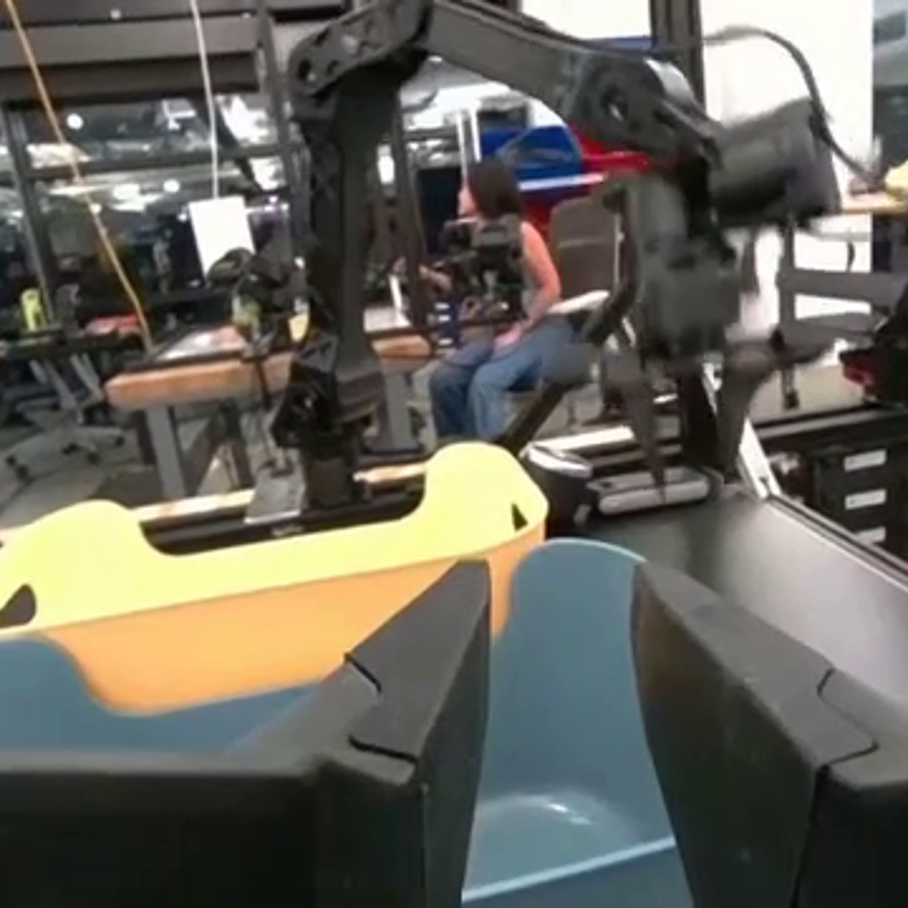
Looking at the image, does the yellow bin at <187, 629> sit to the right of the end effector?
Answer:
No.
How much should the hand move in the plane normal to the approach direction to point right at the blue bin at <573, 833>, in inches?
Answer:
You'd move 1.0 in right and 8.5 in down.
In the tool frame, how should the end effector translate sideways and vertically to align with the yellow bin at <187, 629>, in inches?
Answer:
Shift 5.3 in left and 4.9 in down.
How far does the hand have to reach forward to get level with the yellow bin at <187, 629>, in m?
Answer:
Still 0.196 m.
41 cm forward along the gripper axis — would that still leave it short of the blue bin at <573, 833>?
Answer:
No.
